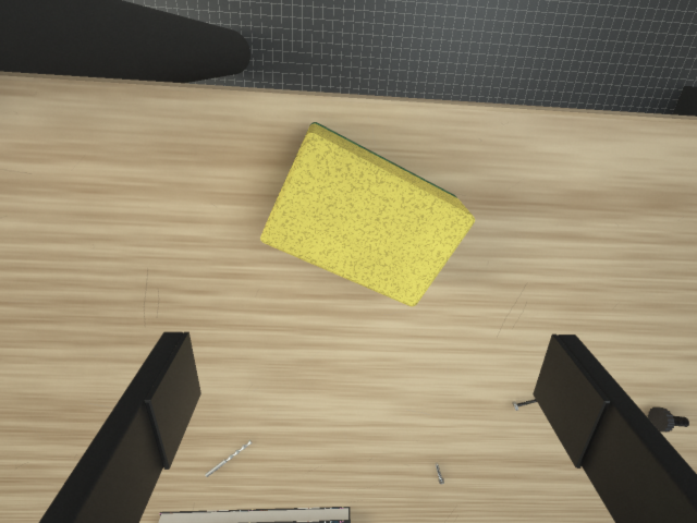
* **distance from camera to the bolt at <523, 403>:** 31.7 cm.
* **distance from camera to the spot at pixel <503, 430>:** 33.8 cm.
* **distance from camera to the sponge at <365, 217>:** 20.2 cm.
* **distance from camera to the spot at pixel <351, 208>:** 20.0 cm.
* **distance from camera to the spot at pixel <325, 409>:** 31.9 cm.
